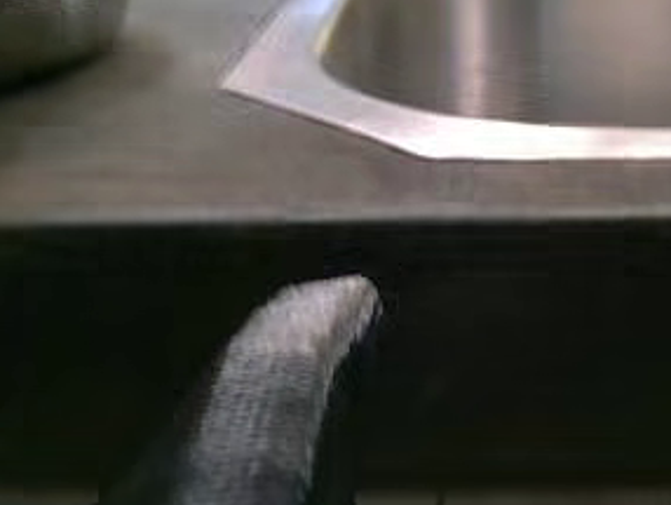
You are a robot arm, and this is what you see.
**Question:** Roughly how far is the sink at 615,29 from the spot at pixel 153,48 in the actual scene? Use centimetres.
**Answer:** roughly 40.8 cm

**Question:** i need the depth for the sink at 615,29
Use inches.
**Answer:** roughly 26.4 in

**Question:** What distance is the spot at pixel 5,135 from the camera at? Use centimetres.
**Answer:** roughly 29.0 cm

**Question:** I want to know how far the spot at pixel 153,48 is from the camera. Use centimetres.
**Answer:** roughly 37.8 cm

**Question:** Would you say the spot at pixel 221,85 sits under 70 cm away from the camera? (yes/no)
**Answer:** yes

